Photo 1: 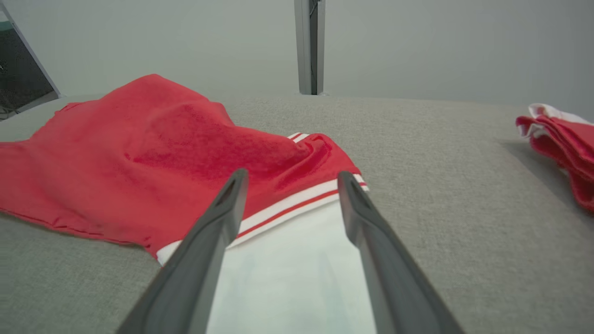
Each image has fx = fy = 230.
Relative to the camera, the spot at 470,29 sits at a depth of twenty inches.
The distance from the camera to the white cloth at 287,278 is five inches.
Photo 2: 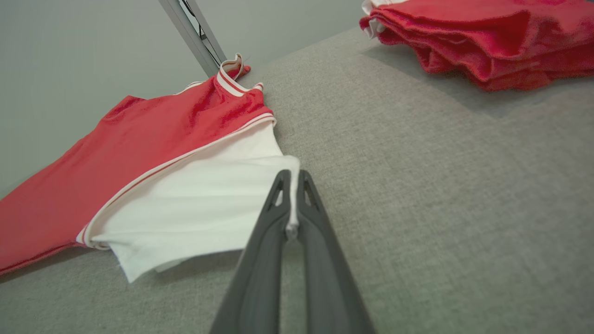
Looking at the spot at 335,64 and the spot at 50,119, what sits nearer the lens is the spot at 335,64.
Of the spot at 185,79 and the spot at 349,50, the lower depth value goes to the spot at 349,50.
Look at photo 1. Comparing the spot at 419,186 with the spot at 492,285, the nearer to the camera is the spot at 492,285.
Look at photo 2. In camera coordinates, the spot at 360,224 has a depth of five inches.
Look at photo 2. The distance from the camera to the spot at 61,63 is twenty-one inches.
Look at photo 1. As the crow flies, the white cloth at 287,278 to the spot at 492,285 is five inches.
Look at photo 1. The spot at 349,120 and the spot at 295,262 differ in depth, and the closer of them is the spot at 295,262.
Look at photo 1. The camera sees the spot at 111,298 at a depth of five inches.
